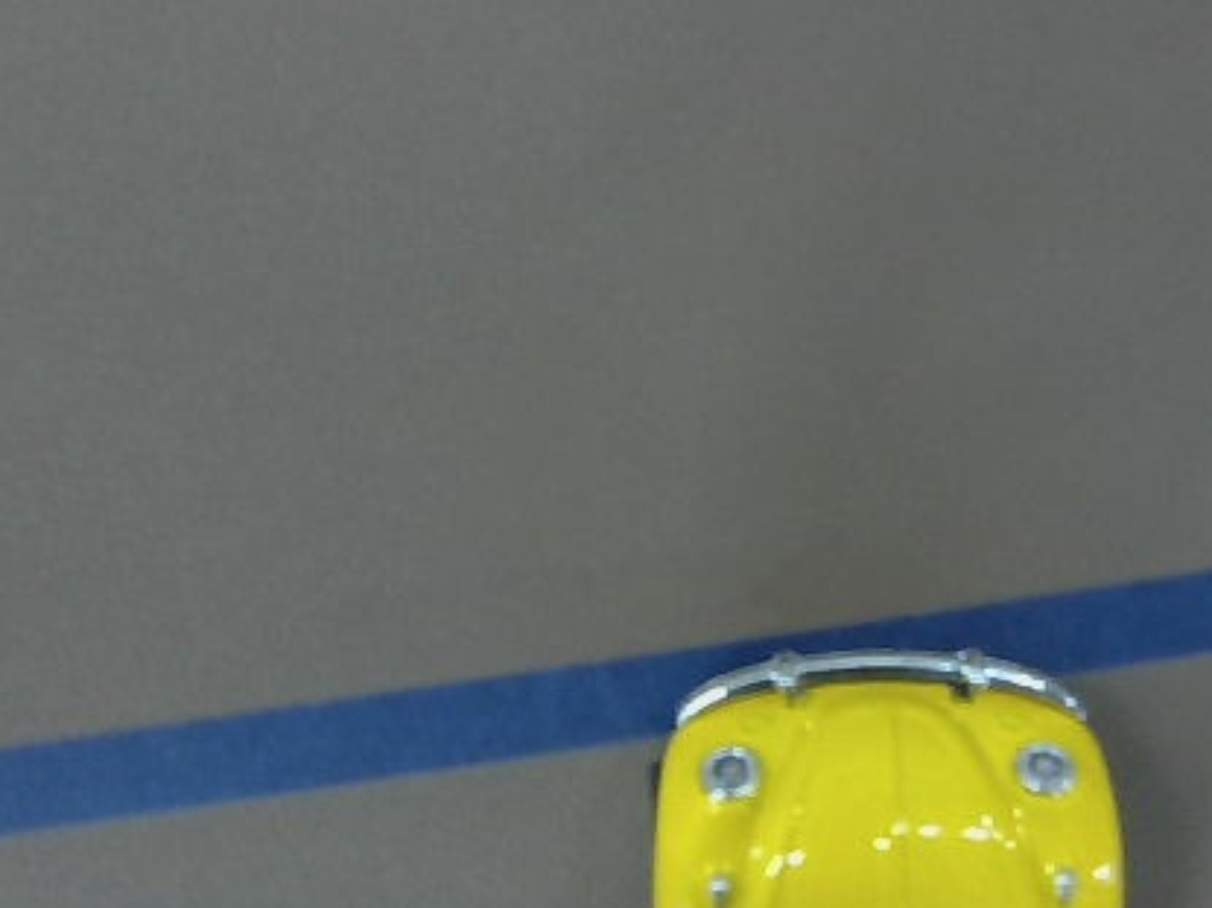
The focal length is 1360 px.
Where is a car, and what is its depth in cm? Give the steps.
Location: (889, 874)
Edge pixels: (655, 856), (1120, 856)
Apparent span = 1120 - 655 = 465 px
Physical span ≈ 4.5 cm
Depth = focal length × physical span / apparent span = 1360 × 4.5 / 465 = 13.2 cm
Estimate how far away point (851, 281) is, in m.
0.153
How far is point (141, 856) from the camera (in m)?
0.153
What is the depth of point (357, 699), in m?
0.153
